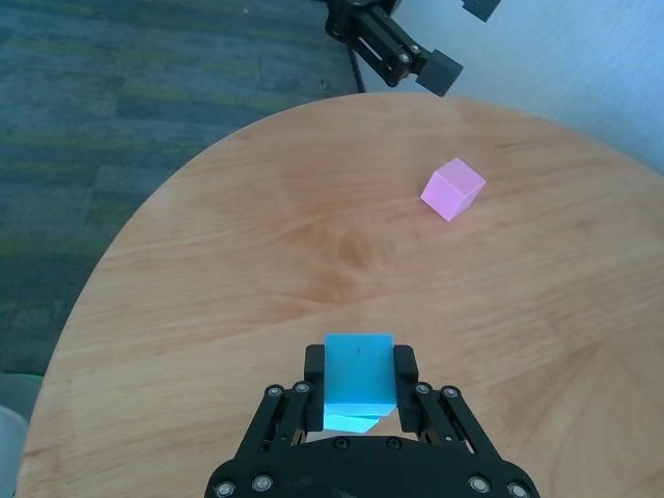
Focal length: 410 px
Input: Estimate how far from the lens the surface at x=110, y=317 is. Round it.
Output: From the viewpoint of this photo, the surface at x=110, y=317 is 23 centimetres away.
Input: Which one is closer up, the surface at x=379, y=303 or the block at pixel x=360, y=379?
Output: Of the surface at x=379, y=303 and the block at pixel x=360, y=379, the one in front from the camera's view is the block at pixel x=360, y=379.
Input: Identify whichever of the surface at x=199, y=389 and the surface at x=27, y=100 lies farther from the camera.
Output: Of the two, the surface at x=199, y=389 and the surface at x=27, y=100, the farther is the surface at x=27, y=100.
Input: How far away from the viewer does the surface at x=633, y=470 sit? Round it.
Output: In this image, the depth of the surface at x=633, y=470 is roughly 23 centimetres.
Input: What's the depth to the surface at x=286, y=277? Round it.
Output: Relative to the camera, the surface at x=286, y=277 sits at a depth of 26 centimetres.
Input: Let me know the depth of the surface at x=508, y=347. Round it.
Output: The depth of the surface at x=508, y=347 is 27 centimetres.
